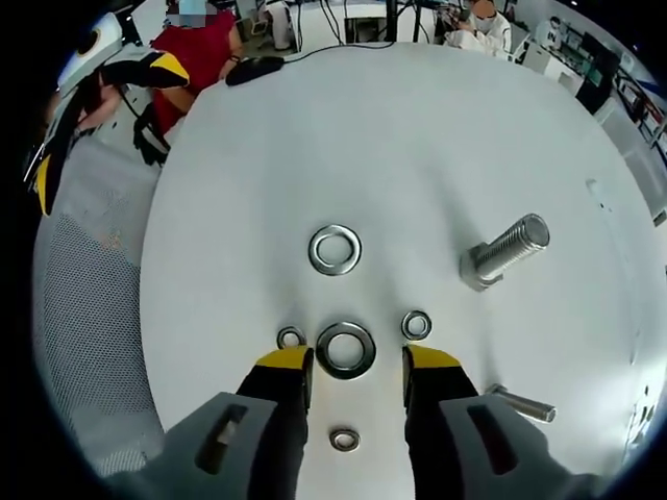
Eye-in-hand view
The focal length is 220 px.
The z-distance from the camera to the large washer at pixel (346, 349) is 5.1 inches.
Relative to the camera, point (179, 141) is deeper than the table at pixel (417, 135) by 2.0 inches.
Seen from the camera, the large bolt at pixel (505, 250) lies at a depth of 3.5 inches.
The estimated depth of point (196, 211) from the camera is 7.0 inches.
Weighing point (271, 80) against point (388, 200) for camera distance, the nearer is point (388, 200).
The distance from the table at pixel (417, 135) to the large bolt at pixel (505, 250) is 5.9 inches.
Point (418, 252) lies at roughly 5.8 inches from the camera.
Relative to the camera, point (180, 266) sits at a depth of 6.3 inches.
